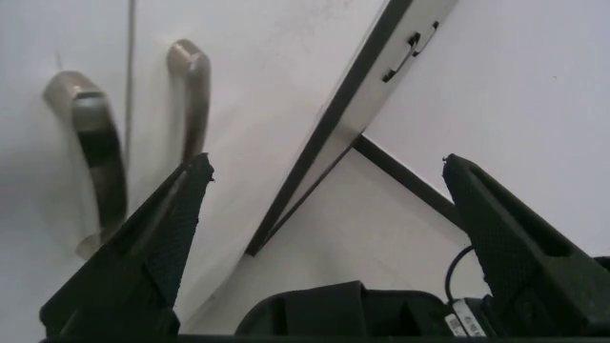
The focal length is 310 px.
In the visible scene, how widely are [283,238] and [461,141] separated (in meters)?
0.615

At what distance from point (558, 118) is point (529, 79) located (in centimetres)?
13.1

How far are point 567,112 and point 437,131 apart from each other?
1.038ft

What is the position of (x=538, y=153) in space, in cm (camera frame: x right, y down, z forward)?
(66.2, -6.4, 87.0)

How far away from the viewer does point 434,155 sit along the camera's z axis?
1012 millimetres

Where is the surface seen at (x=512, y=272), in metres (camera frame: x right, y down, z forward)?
(0.057, 0.026, 0.085)

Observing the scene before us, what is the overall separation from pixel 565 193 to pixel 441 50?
552 millimetres

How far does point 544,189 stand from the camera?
0.909 meters

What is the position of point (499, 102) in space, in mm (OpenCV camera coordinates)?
(541, -204, 852)

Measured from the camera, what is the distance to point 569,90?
0.769m

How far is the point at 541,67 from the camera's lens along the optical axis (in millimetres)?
771

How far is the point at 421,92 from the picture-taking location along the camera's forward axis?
0.932 meters

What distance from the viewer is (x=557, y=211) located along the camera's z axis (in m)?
0.925

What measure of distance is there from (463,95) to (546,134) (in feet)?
0.788

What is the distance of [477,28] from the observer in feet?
2.600

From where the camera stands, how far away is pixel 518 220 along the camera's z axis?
90 mm

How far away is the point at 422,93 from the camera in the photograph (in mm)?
932

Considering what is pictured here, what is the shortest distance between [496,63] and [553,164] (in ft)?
1.093
